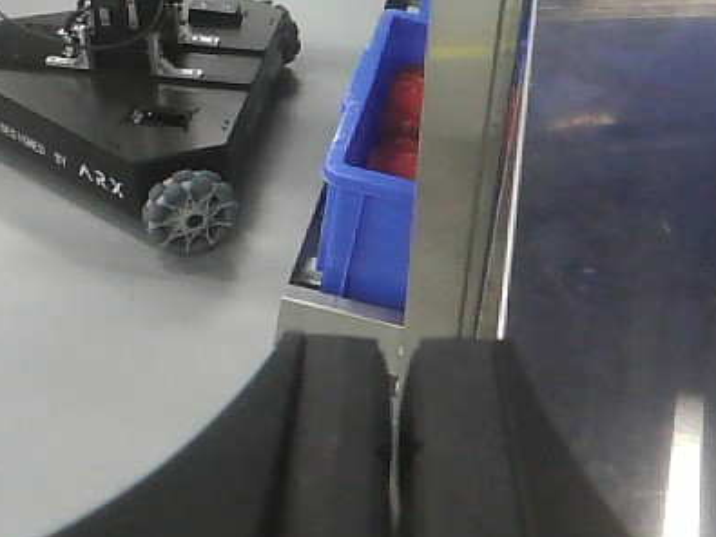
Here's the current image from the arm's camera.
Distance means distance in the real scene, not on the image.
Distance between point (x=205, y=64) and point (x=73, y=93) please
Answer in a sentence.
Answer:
Between point (x=205, y=64) and point (x=73, y=93), the distance is 272mm.
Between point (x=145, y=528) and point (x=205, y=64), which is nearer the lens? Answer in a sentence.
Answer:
Out of point (x=205, y=64) and point (x=145, y=528), closest to the camera is point (x=145, y=528).
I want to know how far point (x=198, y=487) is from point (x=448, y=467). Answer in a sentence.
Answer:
The estimated distance from point (x=448, y=467) to point (x=198, y=487) is 23mm.
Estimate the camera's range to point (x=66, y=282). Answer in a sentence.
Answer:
Point (x=66, y=282) sits 1448mm from the camera.
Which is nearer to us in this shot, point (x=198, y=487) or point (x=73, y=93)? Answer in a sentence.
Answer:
Between point (x=198, y=487) and point (x=73, y=93), the one that comes first in depth is point (x=198, y=487).
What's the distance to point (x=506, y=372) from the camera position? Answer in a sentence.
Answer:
The distance between the lens and point (x=506, y=372) is 100mm.
